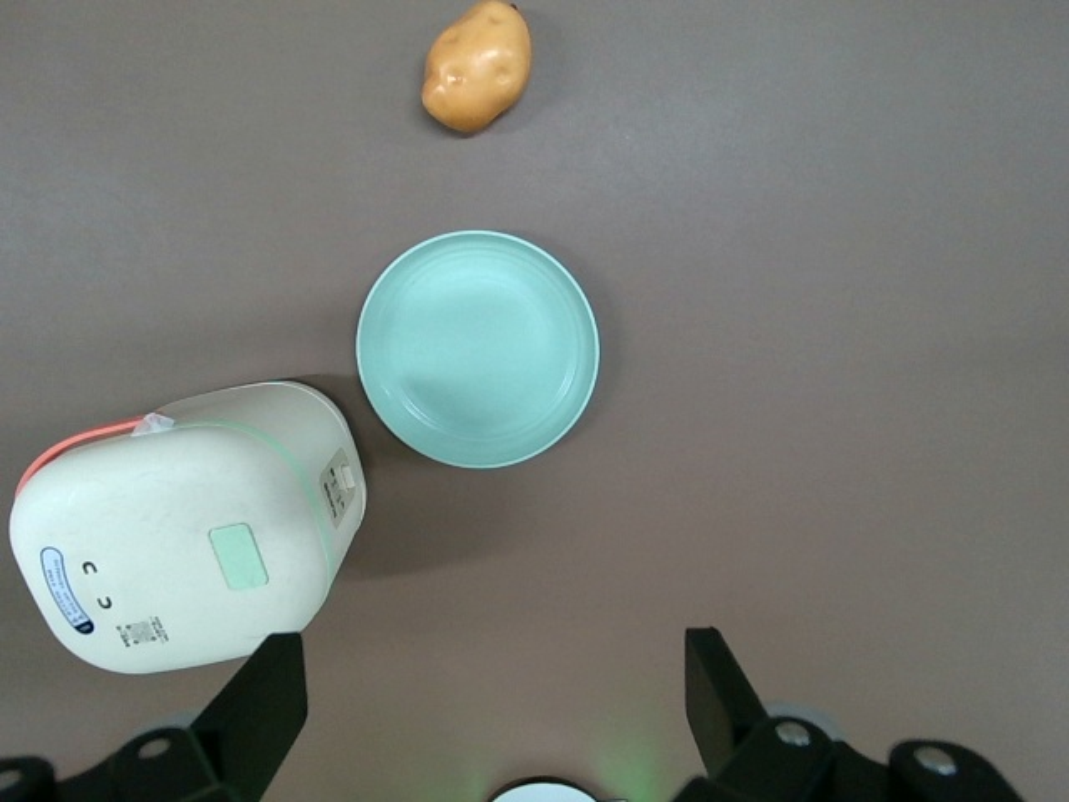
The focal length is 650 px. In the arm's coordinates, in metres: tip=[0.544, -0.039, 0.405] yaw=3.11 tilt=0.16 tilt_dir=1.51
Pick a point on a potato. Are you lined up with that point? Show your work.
Potato: pixel (476, 74)
Going straight down, the gripper lands at: (533, 330)
Gap right in the image ~ -0.033 m
Gap up in the image ~ 0.191 m
Image right, in the arm's axes = (cos(yaw), sin(yaw)) = (cos(3.11), sin(3.11)) = (-1.000, 0.032)
Image up, in the arm's axes = (-sin(yaw), cos(yaw)) = (-0.032, -1.000)
Move = gap right * image right + gap up * image up = -0.033 * (-1.000, 0.032) + 0.191 * (-0.032, -1.000) = (0.027, -0.192) m
Target = tip + move = (0.544, -0.039) + (0.027, -0.192) = (0.571, -0.231) m
Distance to move = sqrt(0.027**2 + (-0.192)**2) = 0.194 m
Lined up (within 0.02 m)? 0.194 >= 0.02, so no
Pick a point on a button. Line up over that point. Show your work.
Button: pixel (239, 558)
Going straight down, the gripper lands at: (533, 330)
Gap right in the image ~ -0.183 m
Gap up in the image ~ -0.106 m
Image right, in the arm's axes = (cos(yaw), sin(yaw)) = (cos(3.11), sin(3.11)) = (-1.000, 0.032)
Image up, in the arm's axes = (-sin(yaw), cos(yaw)) = (-0.032, -1.000)
Move = gap right * image right + gap up * image up = -0.183 * (-1.000, 0.032) + (-0.106) * (-0.032, -1.000) = (0.186, 0.100) m
Target = tip + move = (0.544, -0.039) + (0.186, 0.100) = (0.730, 0.061) m
Distance to move = sqrt(0.186**2 + 0.100**2) = 0.211 m
Already lined up (within 0.02 m)? 0.211 >= 0.02, so no
